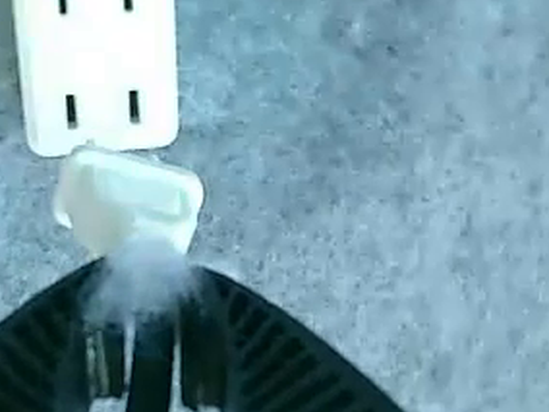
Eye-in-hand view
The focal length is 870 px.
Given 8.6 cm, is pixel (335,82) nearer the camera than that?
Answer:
nope
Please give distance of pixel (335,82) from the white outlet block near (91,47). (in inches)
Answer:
2.3
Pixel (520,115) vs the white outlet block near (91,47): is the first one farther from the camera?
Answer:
yep
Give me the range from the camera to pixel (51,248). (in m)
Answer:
0.189
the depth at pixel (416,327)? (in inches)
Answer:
8.8
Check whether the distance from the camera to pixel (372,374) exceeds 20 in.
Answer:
nope
